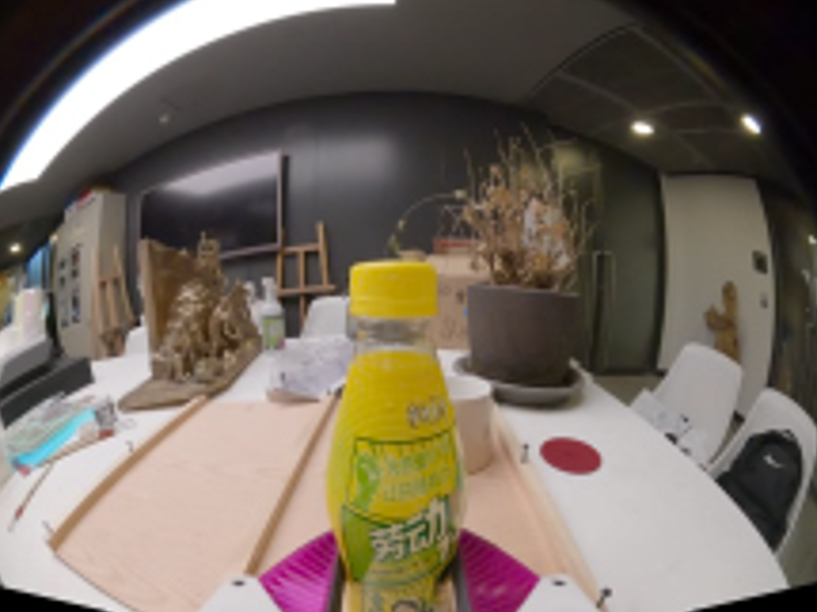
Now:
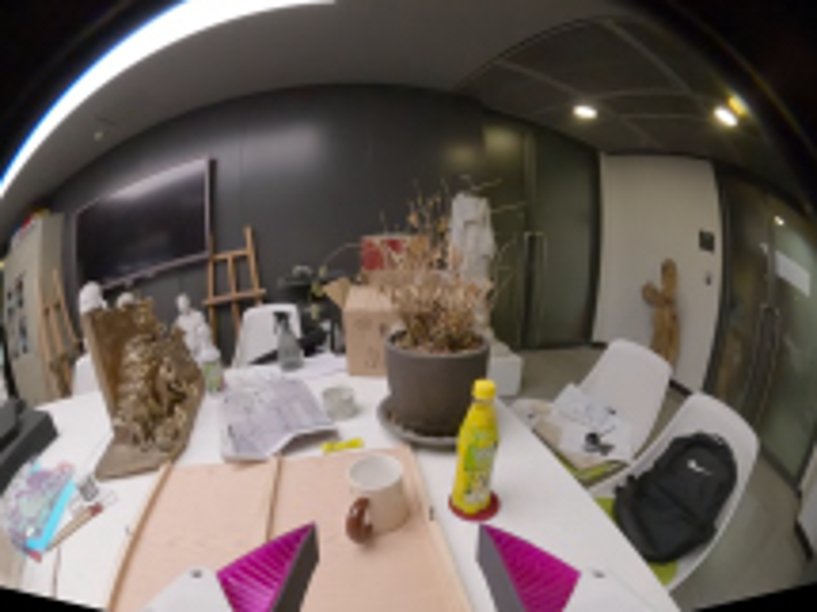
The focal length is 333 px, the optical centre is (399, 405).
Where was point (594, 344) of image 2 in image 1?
[659, 371]
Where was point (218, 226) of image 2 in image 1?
[289, 220]
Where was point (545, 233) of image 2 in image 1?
[613, 253]
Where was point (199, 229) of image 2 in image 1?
[270, 221]
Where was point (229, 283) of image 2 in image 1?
[298, 276]
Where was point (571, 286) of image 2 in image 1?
[639, 311]
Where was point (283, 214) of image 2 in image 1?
[356, 215]
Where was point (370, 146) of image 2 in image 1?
[442, 154]
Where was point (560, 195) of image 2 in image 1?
[626, 216]
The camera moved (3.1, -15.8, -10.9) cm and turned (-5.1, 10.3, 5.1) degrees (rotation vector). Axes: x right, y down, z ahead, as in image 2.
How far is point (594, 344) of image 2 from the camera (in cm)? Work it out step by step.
Same point in image 1: (659, 371)
Lens distortion: too large to triangulate
Estimated depth ≈ 369.2 cm
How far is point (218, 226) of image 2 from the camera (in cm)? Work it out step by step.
Same point in image 1: (289, 220)
Lens distortion: too large to triangulate
Estimated depth ≈ 203.0 cm
